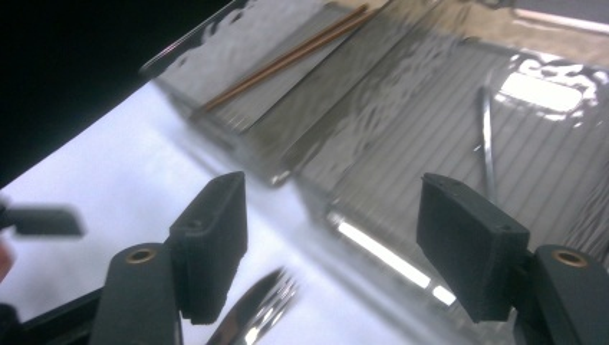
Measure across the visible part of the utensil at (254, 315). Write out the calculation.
Actual span ≈ 2.7 cm
Opposite edges: (239, 302), (269, 328)
Apparent span = √((269 − 239)² + (328 − 302)²) = 40 px
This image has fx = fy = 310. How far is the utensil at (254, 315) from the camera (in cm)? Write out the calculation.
Distance from the camera = focal length × actual span / apparent span = 310 × 2.7 / 40 = 20.9 cm
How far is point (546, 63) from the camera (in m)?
0.28
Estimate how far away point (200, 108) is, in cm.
23.6
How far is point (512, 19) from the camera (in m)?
0.28
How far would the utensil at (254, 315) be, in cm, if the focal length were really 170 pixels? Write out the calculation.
Distance from the camera = focal length × actual span / apparent span = 170 × 2.7 / 40 = 11.5 cm
